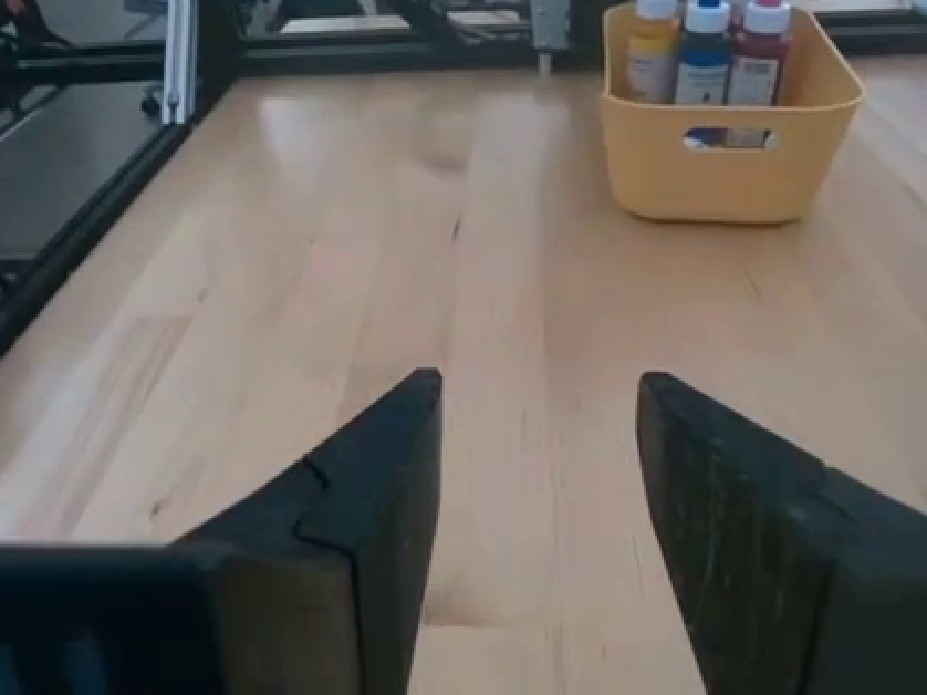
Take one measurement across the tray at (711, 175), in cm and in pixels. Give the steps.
Real size ~ 13.0 cm
Edge pixels: (602, 111), (850, 118)
Size in the image = sqrt((850 - 602)**2 + (118 - 111)**2) = 248 px
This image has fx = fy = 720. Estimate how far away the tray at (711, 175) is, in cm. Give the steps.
Distance = focal length * real size / size in the image = 720 * 13.0 / 248 = 37.7 cm
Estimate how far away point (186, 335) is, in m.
0.37
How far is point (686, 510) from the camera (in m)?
0.09
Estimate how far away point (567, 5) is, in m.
0.64
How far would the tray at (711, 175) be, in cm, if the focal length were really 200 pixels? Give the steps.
Distance = focal length * real size / size in the image = 200 * 13.0 / 248 = 10.5 cm
